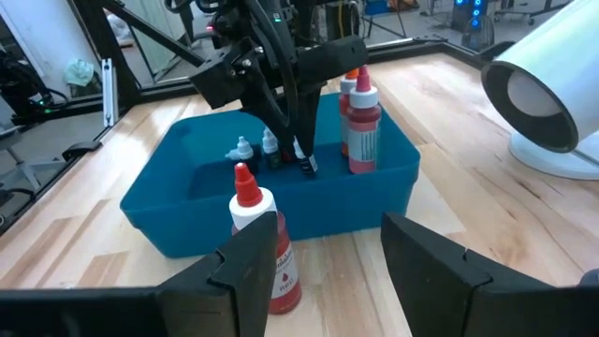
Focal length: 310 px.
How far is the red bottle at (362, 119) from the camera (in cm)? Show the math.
Physical size ~ 3.2 cm
Edge pixels: (348, 119), (380, 119)
Apparent size = 380 - 348 = 32 px
Depth = focal length * physical size / apparent size = 310 * 3.2 / 32 = 31.0 cm
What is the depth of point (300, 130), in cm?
31.8
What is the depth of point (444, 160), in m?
0.353
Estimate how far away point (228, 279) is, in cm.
6.1
